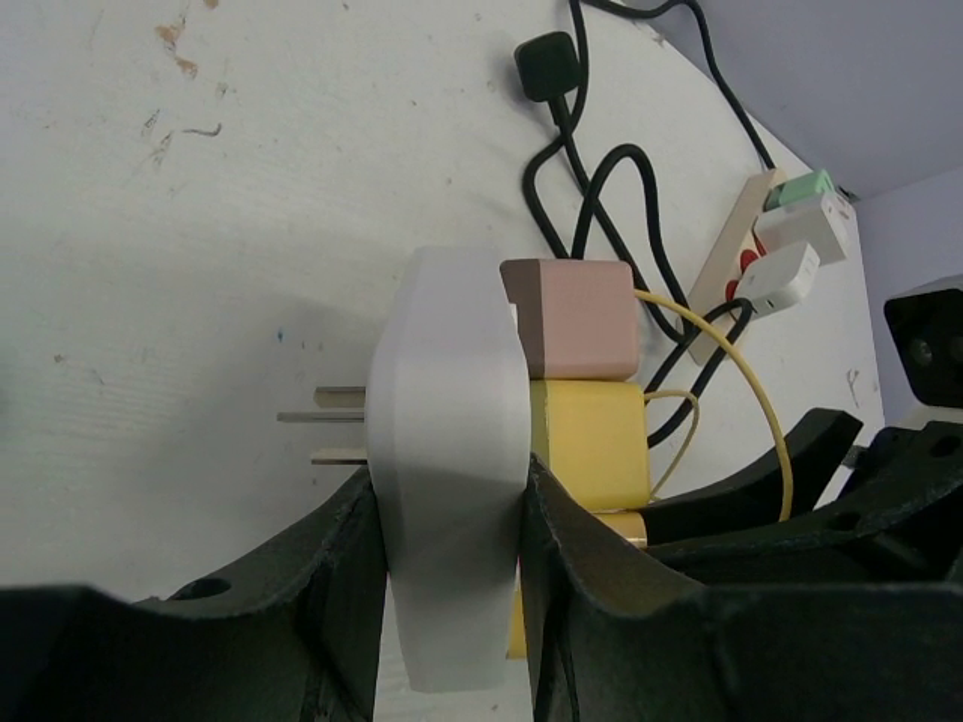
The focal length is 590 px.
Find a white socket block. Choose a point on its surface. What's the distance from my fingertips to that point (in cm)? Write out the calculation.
Where the fingertips would meet: at (458, 462), depth ≈ 14.8 cm
White socket block: at (449, 452), depth ≈ 11.0 cm
Ahead = object depth − fingertip depth = 11.0 − 14.8 = -3.8 cm
Right of the fingertips ≈ 0.0 cm
Down from the fingertips ≈ -0.8 cm
Total distance = √(ahead² + right² + down²) = √((-3.8)² + 0.0² + (-0.8)²) = 3.9 cm
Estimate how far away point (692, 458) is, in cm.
42.9
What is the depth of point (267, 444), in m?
0.24
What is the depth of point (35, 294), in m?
0.20
